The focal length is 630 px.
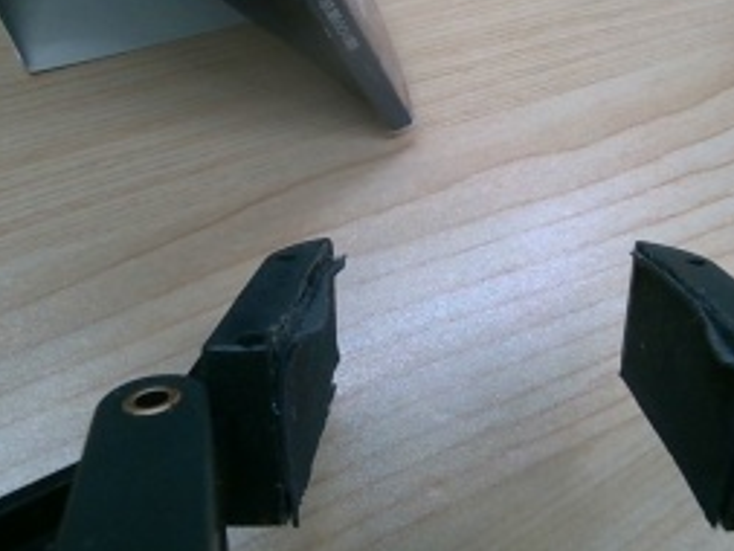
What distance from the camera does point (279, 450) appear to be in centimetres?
7.3

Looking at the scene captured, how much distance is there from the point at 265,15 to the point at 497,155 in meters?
0.076

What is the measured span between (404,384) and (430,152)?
62mm

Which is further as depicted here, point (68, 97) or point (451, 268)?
point (68, 97)

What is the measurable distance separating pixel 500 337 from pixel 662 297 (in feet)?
0.147

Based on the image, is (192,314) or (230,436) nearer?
(230,436)

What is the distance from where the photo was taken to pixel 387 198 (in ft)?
0.477

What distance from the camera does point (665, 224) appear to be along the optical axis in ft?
0.477

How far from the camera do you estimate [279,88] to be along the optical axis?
6.43 inches

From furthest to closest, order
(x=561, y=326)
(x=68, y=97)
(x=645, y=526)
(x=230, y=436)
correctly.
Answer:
(x=68, y=97), (x=561, y=326), (x=645, y=526), (x=230, y=436)

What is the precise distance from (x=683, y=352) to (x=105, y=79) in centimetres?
14.7

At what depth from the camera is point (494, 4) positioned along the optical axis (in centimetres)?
19.0

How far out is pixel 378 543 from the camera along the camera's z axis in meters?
0.105

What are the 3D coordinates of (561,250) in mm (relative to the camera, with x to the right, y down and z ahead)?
(44, -6, 140)

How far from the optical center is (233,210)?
0.141m

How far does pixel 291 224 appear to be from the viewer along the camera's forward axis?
0.459ft

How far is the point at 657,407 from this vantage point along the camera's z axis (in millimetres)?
89

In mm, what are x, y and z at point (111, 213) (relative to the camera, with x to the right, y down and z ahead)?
(-54, -14, 139)

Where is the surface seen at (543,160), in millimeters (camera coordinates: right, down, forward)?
(45, -29, 155)

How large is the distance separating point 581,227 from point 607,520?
65 millimetres

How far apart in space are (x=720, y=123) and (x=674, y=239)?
0.049 metres

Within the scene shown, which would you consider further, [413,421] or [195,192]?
[195,192]

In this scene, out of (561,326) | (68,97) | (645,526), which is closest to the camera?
(645,526)
